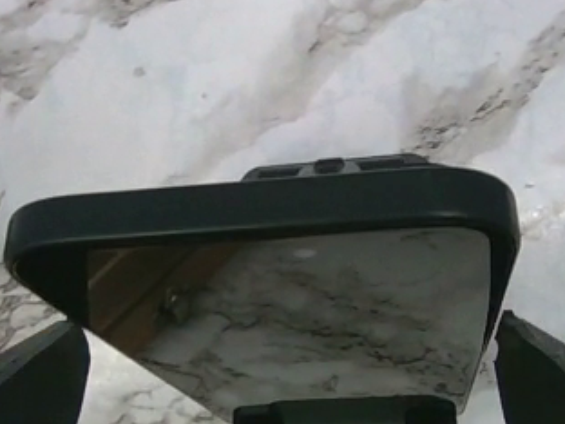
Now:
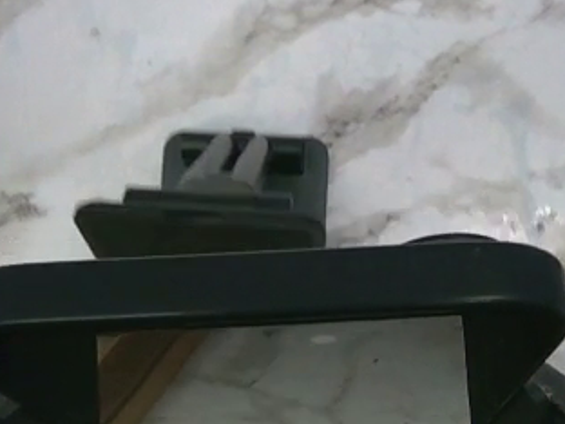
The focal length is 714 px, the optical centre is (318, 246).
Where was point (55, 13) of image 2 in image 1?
[93, 57]
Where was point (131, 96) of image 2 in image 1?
[189, 138]
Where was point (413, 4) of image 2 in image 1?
out of view
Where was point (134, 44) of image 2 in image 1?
[185, 77]
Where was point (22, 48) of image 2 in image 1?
[63, 102]
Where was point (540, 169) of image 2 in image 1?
out of view
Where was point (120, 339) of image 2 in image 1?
on the gripper
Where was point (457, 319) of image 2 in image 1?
on the gripper
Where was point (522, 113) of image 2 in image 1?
out of view
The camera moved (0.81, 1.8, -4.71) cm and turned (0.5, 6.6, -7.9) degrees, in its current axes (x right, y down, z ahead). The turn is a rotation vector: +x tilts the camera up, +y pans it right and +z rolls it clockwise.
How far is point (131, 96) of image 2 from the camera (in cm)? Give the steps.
Match in image 1: (189, 138)
Lens distortion: small
Corrected for the turn = (189, 138) rotated by (-0.5, -6.6, 7.9) degrees = (119, 119)
Shift in y = 119 - 96 = 23 px
Pixels from centre = 119 - 246 = -127 px
Depth = (focal length × move down - pixels from centre × move ahead) / shift = (714 × 1.8 - (-127) × (-4.71)) / 23 = (1285.2 - 598.17) / 23 = 687.03 / 23 = 29.9 cm
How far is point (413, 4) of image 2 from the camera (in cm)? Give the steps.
Match in image 1: out of view, so can't triangulate
Estimated depth ≈ 31.6 cm
